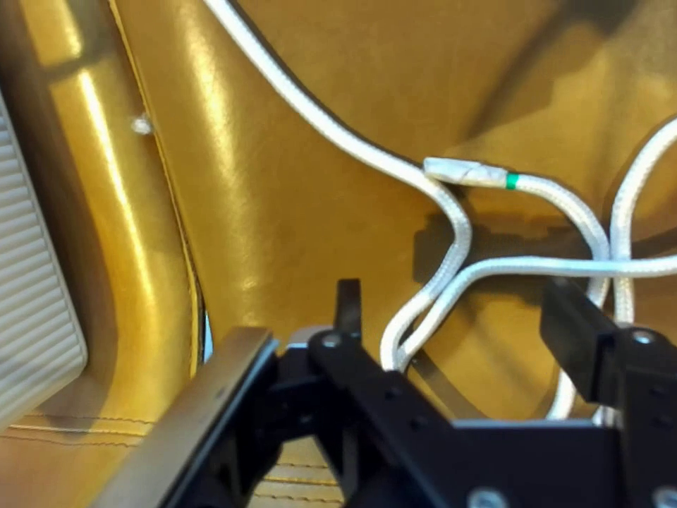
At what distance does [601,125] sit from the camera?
6.51 inches

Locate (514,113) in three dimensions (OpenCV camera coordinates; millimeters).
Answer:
(60, -48, 174)

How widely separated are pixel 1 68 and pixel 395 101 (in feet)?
0.578

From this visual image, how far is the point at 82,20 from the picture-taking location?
21.8 cm

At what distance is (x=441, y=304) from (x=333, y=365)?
9.6 cm

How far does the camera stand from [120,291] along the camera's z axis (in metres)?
0.254

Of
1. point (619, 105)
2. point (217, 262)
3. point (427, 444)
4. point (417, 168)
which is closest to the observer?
point (427, 444)

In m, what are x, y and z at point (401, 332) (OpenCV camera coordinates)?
(0.026, 0.032, 0.208)

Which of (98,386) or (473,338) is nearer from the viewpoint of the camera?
(473,338)

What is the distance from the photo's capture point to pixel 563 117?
0.553 feet

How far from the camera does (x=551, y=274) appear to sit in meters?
0.184

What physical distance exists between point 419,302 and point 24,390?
0.185m

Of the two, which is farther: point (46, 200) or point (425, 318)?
point (46, 200)

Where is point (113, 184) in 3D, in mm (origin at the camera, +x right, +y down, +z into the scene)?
(-100, -31, 237)

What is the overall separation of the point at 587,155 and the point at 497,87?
0.124ft

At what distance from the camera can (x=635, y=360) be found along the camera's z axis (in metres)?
0.110

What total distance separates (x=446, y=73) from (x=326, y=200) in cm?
6.6

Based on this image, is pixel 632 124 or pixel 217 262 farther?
pixel 217 262

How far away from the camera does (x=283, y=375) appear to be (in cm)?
11.8

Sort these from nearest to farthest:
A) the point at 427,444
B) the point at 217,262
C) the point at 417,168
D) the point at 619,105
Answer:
1. the point at 427,444
2. the point at 619,105
3. the point at 417,168
4. the point at 217,262

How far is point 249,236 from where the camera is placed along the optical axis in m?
0.226

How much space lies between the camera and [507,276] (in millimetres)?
191

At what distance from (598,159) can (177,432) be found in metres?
0.152
